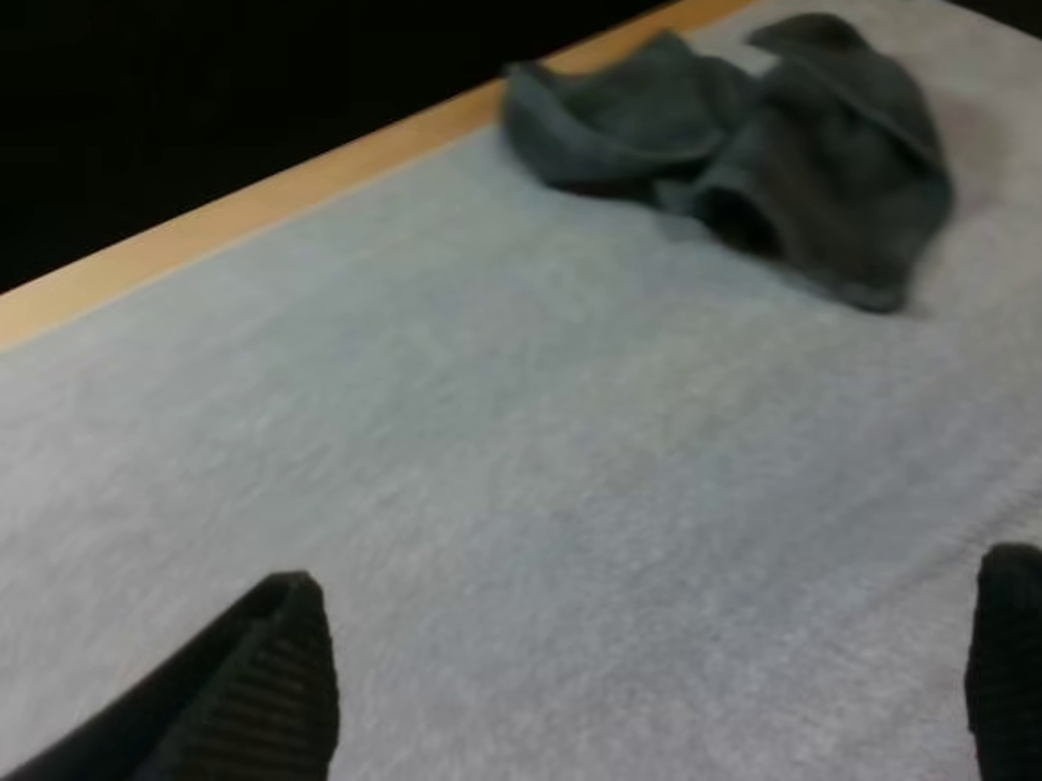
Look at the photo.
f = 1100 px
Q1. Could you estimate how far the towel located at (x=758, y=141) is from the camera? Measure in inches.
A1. Measured from the camera, the towel located at (x=758, y=141) is 24.1 in away.

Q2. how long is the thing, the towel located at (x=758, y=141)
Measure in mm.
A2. Along its longest axis, the towel located at (x=758, y=141) measures 222 mm.

